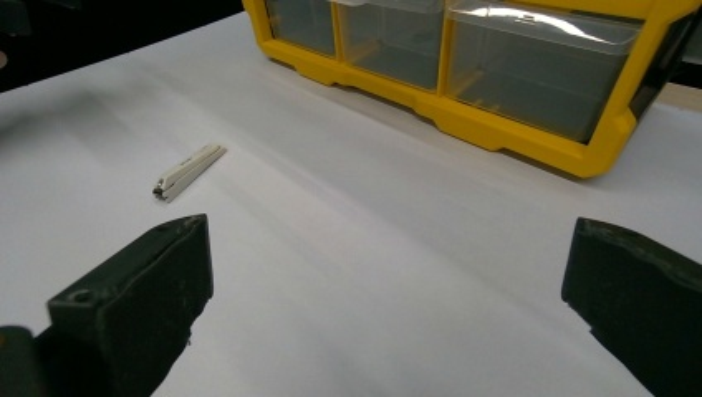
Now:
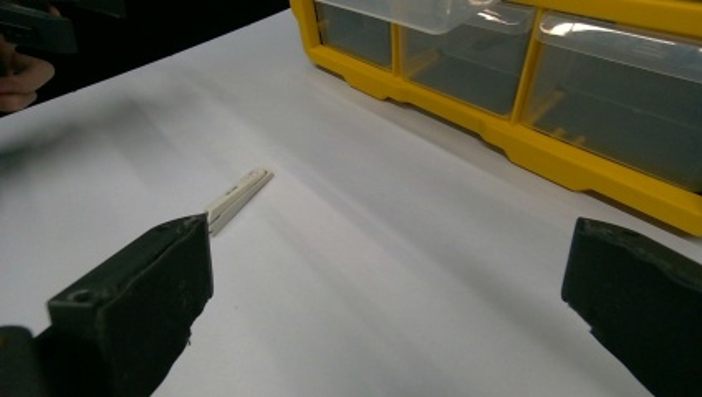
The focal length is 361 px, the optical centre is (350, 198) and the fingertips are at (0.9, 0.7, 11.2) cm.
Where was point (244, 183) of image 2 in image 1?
[197, 156]
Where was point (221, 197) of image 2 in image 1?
[175, 167]
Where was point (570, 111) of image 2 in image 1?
[489, 86]
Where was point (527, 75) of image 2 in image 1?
[445, 50]
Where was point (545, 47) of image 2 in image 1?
[456, 23]
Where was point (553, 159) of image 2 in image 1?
[474, 124]
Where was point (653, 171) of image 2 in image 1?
[550, 127]
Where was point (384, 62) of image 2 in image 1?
[330, 51]
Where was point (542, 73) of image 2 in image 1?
[458, 49]
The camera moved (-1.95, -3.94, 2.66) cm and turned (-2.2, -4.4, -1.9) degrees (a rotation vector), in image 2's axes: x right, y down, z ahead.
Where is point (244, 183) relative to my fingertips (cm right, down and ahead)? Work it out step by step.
In image 1: (197, 156)
Lens distortion: small
Corrected for the turn = (197, 156) rotated by (2.2, 4.4, 1.9) degrees = (230, 139)
Parallax in y = 139 − 183 = -44 px
Pixels from centre = 139 − 198 = -59 px
Depth = (focal length × move down − pixels from centre × move ahead) / parallax = (361 × (-3.94) − (-59) × 2.66) / (-44) = (-1422.34 − (-156.94)) / (-44) = -1265.4 / (-44) = 28.8 cm
Right of the camera = (x − centre x) × depth / focal length = (244 − 350) × 28.8 / 361 = -8.5 cm
Down from the camera = (y − centre y) × depth / focal length = (183 − 198) × 28.8 / 361 = -1.2 cm
From the fingertips = (right, down, depth) − fingertips = (-8.5, -1.2, 28.8) − (0.9, 0.7, 11.2) = (-9.4, -1.9, 17.6) cm
Between the fingers? no
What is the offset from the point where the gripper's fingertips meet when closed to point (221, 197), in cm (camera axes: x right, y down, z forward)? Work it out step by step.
In image 1: (175, 167)
Lens distortion: small
Corrected for the turn = (175, 167) rotated by (2.2, 4.4, 1.9) degrees = (209, 149)
Parallax in y = 149 − 197 = -48 px
Pixels from centre = 149 − 198 = -49 px
Depth = (focal length × move down − pixels from centre × move ahead) / parallax = (361 × (-3.94) − (-49) × 2.66) / (-48) = (-1422.34 − (-130.34)) / (-48) = -1292 / (-48) = 26.9 cm
Right of the camera = (x − centre x) × depth / focal length = (221 − 350) × 26.9 / 361 = -9.6 cm
Down from the camera = (y − centre y) × depth / focal length = (197 − 198) × 26.9 / 361 = -0.1 cm
From the fingertips = (right, down, depth) − fingertips = (-9.6, -0.1, 26.9) − (0.9, 0.7, 11.2) = (-10.5, -0.8, 15.7) cm
Between the fingers? no
